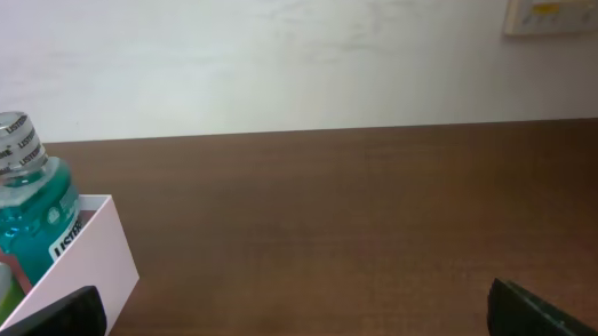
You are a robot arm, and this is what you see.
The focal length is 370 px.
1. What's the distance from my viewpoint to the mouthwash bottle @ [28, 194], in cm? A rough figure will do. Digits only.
22
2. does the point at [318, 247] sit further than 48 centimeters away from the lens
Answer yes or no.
no
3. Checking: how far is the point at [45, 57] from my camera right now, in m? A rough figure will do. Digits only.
0.55
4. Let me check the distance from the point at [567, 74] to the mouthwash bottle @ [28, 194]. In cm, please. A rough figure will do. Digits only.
70
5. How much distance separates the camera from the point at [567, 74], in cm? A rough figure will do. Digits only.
59
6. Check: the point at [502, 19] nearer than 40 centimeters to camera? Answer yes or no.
no
